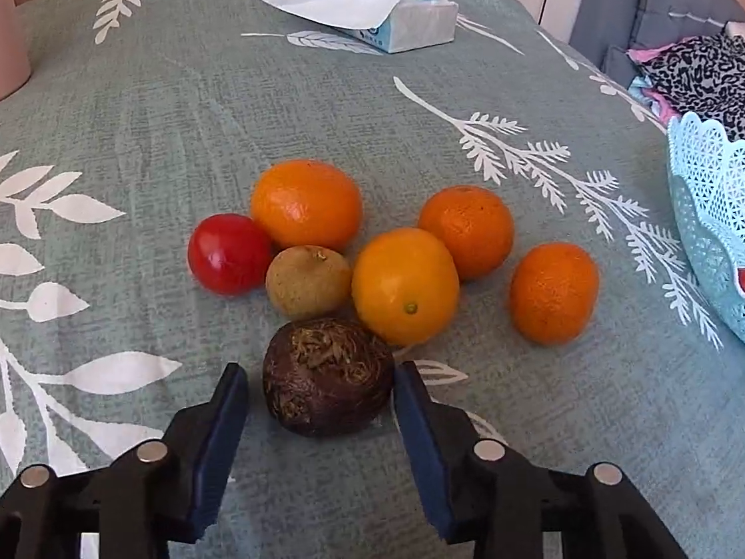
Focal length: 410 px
What would you say the width of the red tomato is? I need it in inches.

About 1.1 in

Which one is farther, camera-wise: the tissue pack or the dark brown wrinkled fruit located at x=328, y=385?

The tissue pack

How far is the small tan fruit located at x=308, y=282 from where the picture was taken? I need it in inches.

About 5.1 in

